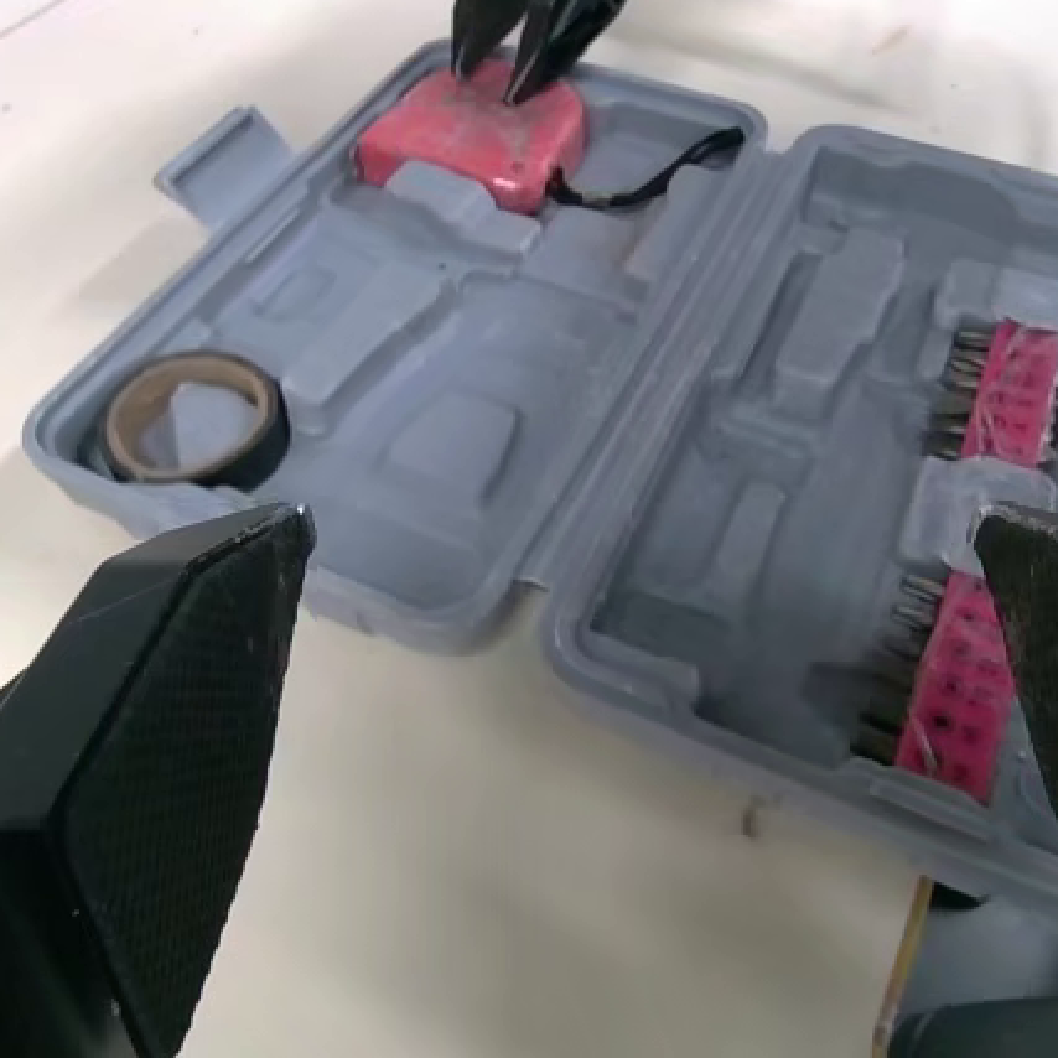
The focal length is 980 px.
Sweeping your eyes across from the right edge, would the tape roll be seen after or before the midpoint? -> after
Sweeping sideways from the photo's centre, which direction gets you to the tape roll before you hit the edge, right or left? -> left
